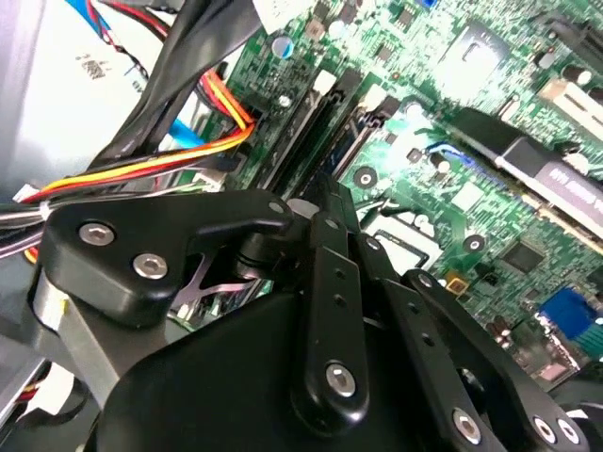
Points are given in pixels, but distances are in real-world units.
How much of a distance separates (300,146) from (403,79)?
55mm

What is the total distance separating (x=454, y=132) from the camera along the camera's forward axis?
14.8 centimetres

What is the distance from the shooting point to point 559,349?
0.712 ft

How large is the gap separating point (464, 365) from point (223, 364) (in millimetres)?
71

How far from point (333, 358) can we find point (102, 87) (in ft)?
0.388

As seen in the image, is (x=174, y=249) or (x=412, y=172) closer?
(x=174, y=249)

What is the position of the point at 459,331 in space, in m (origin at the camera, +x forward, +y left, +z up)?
(0.106, -0.045, -0.031)

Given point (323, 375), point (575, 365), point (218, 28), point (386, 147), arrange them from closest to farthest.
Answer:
point (323, 375) < point (218, 28) < point (386, 147) < point (575, 365)

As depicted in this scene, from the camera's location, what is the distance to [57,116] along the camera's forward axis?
0.630ft

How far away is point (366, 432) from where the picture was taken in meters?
0.065

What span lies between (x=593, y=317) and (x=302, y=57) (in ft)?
0.686

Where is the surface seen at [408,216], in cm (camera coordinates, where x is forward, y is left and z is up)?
(19.6, -5.7, 0.4)

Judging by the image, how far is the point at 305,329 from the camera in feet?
0.243

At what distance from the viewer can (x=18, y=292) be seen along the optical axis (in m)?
0.186

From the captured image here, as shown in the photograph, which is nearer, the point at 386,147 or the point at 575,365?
the point at 386,147

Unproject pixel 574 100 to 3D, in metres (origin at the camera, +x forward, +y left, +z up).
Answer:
(0.156, -0.116, 0.052)

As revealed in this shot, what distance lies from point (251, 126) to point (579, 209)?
0.119 metres

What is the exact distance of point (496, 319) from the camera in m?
0.232

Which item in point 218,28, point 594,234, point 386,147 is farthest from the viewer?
point 386,147

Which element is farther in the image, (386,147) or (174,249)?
(386,147)

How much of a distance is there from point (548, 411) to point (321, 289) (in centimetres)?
6.0

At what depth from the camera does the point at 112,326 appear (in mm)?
71

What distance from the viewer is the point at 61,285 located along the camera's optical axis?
0.236 ft
